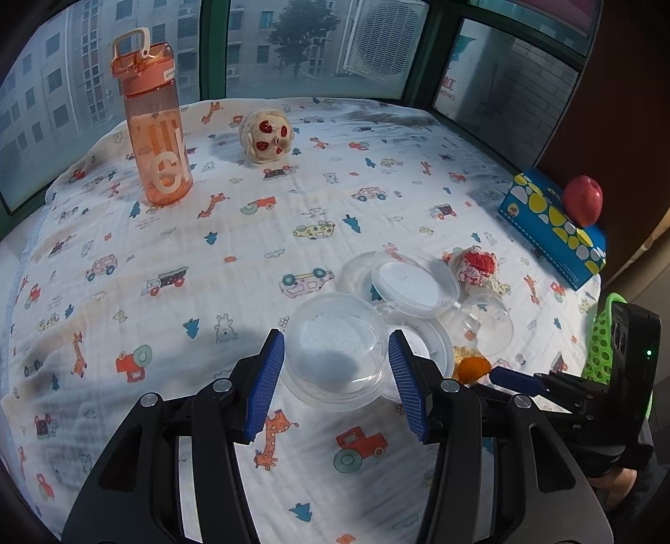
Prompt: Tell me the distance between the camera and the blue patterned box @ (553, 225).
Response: 30.7 cm

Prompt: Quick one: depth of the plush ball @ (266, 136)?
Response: 31.8 cm

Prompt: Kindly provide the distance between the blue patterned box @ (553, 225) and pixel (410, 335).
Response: 32.5 cm

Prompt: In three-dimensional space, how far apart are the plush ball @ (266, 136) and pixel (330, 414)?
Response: 34.4 cm

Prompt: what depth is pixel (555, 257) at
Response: 32.8 cm

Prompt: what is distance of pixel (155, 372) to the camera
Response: 16.8 cm

